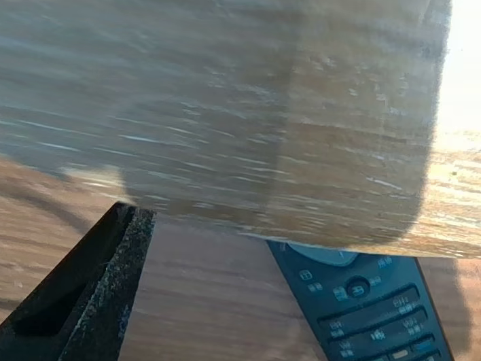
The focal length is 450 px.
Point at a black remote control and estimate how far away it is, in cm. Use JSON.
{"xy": [360, 291], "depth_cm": 16.5}
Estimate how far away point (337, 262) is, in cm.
16.0
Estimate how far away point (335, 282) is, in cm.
16.5
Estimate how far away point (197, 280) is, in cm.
18.8
